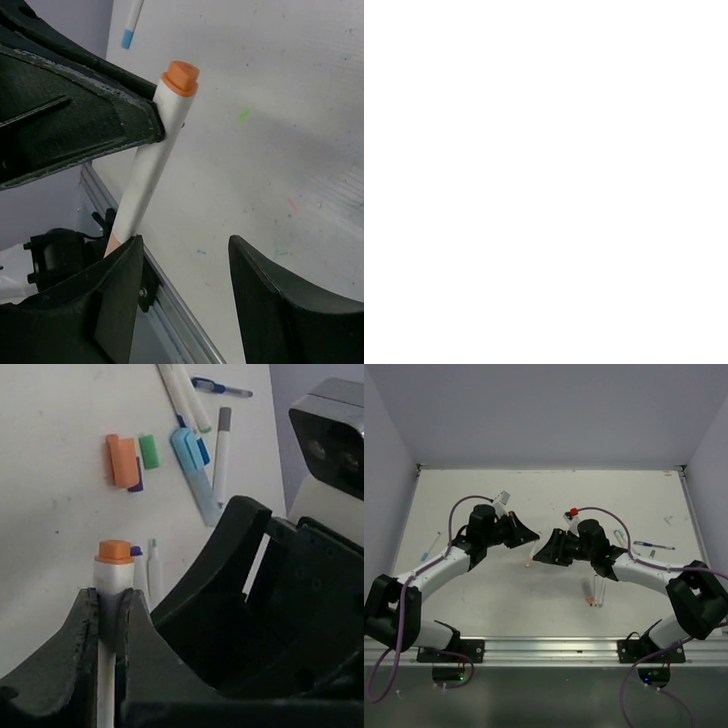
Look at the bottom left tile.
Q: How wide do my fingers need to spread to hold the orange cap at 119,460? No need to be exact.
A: About 0.03 m
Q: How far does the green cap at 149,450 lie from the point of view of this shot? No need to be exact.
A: About 0.42 m
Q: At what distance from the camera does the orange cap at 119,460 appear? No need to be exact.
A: About 0.37 m
